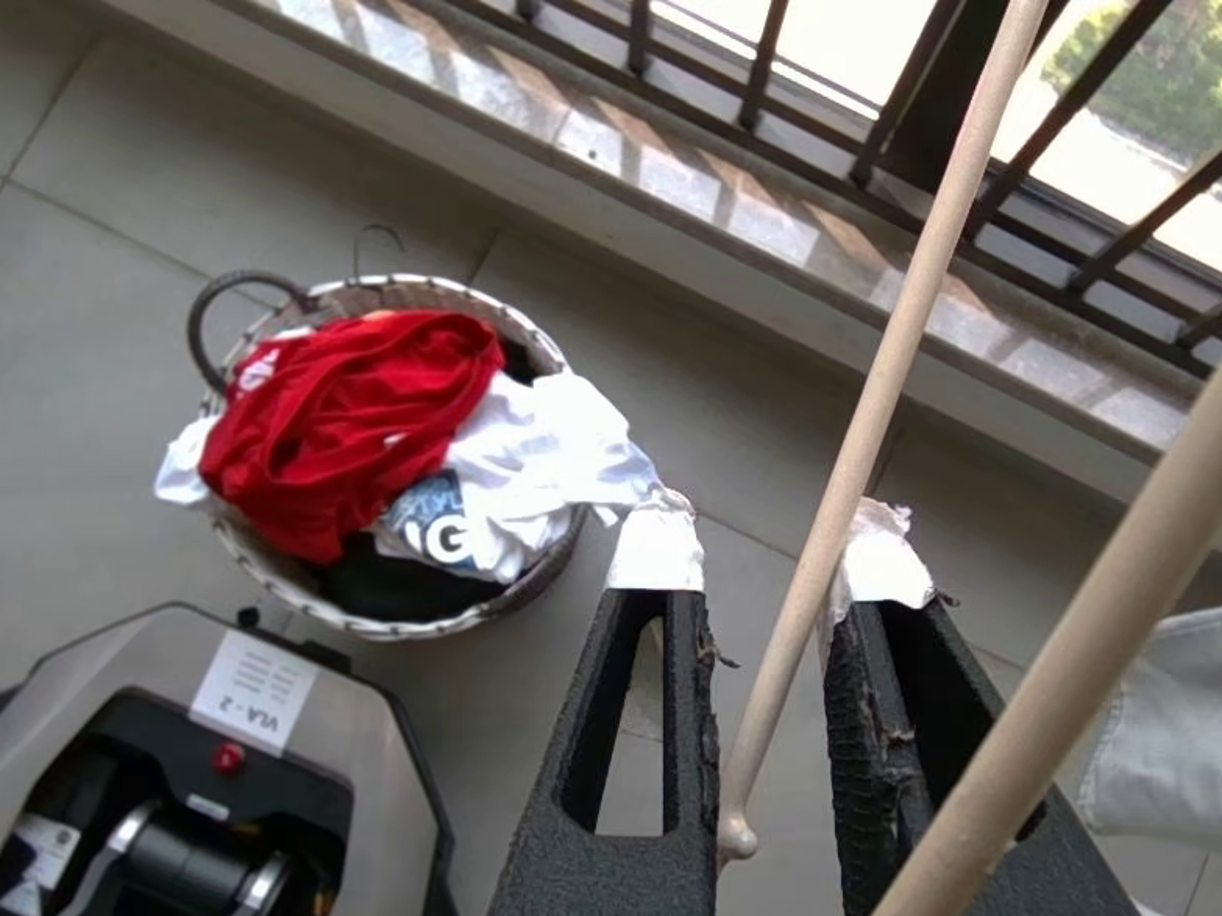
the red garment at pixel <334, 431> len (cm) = 25.7
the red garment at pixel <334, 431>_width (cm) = 17.0
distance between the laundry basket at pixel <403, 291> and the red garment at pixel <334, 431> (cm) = 19.1
